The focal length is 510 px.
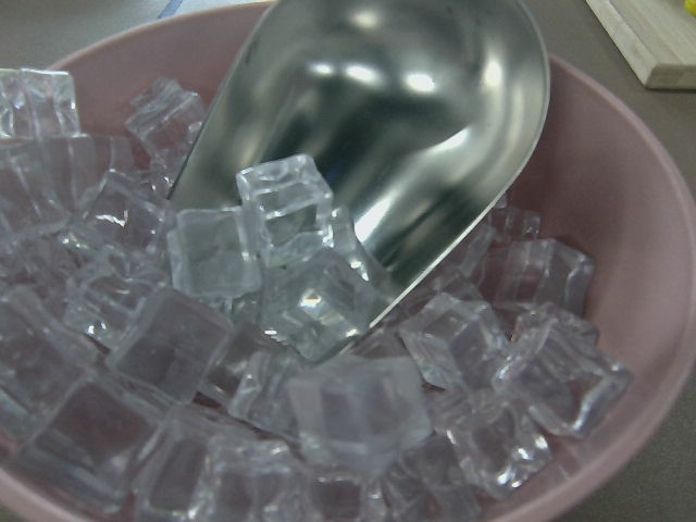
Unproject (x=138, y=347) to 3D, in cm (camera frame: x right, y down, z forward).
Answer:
(-4.8, 1.9, 11.6)

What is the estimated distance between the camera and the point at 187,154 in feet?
0.571

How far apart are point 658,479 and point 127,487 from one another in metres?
0.179

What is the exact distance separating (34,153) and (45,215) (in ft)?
0.062

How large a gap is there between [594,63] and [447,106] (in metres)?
0.253

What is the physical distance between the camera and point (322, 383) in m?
0.111

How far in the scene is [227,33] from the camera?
0.643ft

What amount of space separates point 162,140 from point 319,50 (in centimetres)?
6.4

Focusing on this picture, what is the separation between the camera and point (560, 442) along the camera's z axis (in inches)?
4.27

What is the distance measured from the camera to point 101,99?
178 millimetres

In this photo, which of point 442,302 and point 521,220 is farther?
point 521,220

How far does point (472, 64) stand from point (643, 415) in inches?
4.91

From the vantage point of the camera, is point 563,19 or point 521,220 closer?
point 521,220

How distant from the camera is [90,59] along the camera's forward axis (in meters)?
0.172

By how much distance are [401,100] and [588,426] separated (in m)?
0.122

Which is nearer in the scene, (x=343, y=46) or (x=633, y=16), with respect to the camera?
(x=343, y=46)

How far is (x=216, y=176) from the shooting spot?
0.175 metres

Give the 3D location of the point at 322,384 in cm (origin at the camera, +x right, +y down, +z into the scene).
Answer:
(-0.6, 2.6, 11.1)

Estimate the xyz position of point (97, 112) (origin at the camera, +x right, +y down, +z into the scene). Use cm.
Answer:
(-8.8, -5.3, 17.7)

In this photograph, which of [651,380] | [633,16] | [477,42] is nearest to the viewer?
[651,380]

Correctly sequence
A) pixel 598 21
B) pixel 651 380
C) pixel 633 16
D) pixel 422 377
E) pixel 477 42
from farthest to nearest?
1. pixel 598 21
2. pixel 633 16
3. pixel 477 42
4. pixel 422 377
5. pixel 651 380

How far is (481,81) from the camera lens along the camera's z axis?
172 mm

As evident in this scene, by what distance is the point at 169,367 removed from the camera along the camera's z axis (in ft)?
0.385
